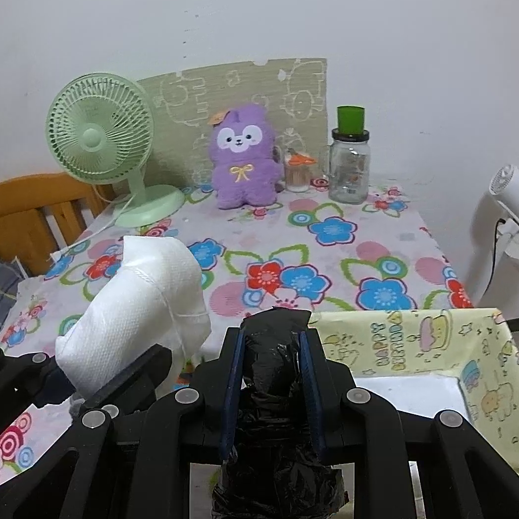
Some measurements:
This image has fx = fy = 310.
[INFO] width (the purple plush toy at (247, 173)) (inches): 5.0
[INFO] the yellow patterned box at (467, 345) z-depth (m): 0.237
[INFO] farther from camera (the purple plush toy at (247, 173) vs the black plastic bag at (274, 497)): purple plush toy
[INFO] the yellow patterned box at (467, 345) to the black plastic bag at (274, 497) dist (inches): 9.3
